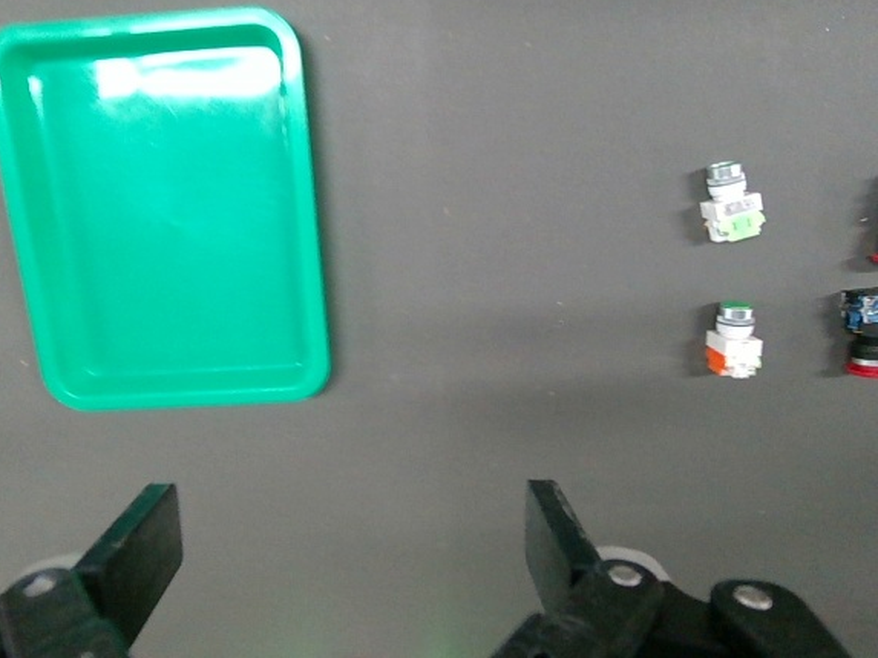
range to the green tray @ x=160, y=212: 53.0 cm
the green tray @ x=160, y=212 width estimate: 26.7 cm
